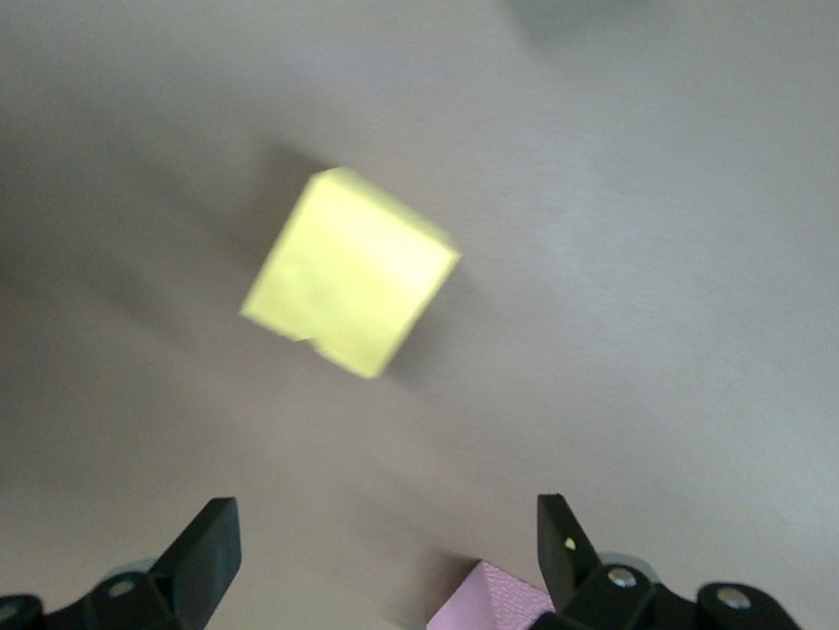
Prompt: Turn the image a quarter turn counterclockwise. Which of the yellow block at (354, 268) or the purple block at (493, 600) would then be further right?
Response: the purple block

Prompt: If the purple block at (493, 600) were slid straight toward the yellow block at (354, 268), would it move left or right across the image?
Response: left

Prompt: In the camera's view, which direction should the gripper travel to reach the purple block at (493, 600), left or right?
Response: right

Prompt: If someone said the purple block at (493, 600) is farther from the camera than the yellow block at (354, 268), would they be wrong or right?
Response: right

